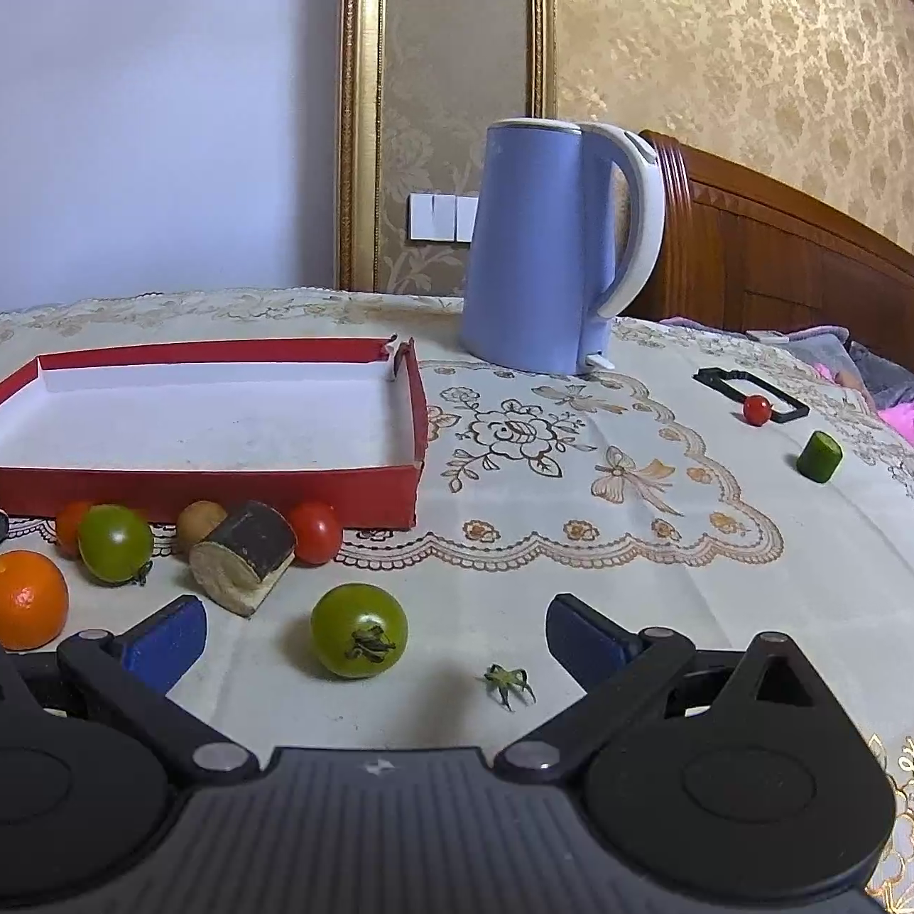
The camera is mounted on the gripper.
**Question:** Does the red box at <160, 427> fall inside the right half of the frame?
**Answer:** no

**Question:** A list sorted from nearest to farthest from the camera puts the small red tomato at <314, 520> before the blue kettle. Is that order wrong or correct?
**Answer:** correct

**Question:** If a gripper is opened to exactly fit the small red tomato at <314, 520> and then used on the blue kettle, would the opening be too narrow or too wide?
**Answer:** too narrow

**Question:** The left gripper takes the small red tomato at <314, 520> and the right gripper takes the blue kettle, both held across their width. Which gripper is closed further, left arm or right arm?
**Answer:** left arm

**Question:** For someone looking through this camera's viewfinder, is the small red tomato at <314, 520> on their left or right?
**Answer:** left

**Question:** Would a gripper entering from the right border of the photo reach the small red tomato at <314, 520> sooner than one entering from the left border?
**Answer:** no

